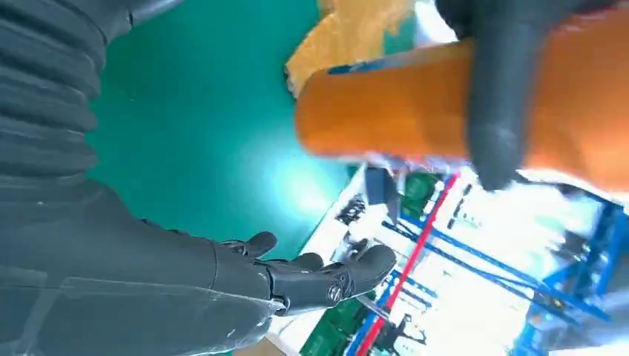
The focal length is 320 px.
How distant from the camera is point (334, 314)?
2.47 m

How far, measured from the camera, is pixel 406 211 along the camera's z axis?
2823 millimetres

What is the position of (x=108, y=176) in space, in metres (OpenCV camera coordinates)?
(-0.198, -0.003, 0.307)

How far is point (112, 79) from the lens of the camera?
27.3 cm

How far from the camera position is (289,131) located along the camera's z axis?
1.727 ft

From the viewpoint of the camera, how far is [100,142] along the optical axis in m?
0.29

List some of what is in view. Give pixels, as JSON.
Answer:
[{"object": "held bottle", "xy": [400, 104]}]

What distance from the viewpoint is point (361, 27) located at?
566 millimetres

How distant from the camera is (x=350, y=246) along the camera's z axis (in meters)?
1.14

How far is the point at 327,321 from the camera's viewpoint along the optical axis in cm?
245.4
